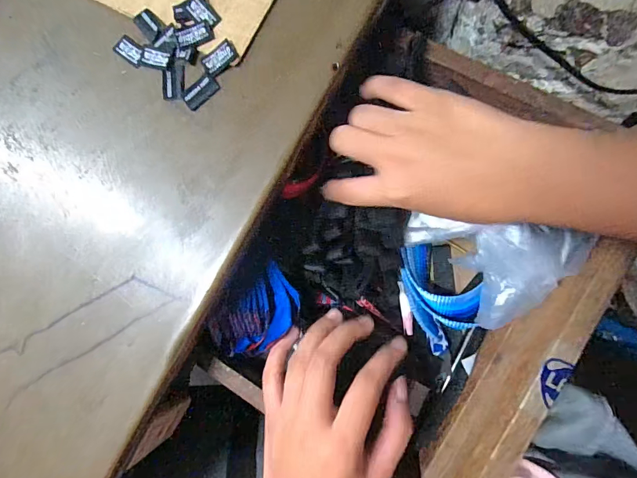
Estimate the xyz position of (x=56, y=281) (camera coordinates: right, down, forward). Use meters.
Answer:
(-0.181, 0.029, 0.270)

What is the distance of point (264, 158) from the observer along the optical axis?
0.835 feet

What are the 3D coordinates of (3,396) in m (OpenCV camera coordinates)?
(-0.221, 0.110, 0.274)

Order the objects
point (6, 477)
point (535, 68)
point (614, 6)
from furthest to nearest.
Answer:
point (535, 68) > point (6, 477) > point (614, 6)

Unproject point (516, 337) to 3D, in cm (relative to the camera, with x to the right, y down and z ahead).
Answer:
(14.2, 7.1, 28.1)

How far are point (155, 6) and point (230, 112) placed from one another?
96 mm

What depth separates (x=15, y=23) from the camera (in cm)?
29.7

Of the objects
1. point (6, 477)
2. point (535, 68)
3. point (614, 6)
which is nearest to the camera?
point (614, 6)

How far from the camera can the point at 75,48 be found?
0.935 feet

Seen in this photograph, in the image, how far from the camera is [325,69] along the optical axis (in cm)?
25.2

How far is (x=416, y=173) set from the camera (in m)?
0.234

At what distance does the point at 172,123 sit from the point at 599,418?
405mm

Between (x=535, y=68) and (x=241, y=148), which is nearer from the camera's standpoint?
(x=241, y=148)

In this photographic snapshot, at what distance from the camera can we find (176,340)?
0.253m

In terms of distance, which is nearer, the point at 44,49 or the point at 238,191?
the point at 238,191

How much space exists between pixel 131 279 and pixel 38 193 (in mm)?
95

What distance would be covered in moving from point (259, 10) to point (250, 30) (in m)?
0.015

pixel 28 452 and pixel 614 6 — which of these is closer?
pixel 614 6

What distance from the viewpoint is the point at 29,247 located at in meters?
0.277

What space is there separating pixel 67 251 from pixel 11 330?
0.071 meters

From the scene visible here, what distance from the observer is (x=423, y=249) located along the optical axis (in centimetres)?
33.2

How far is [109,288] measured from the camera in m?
0.264

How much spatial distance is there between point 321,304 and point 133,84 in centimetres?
21.4
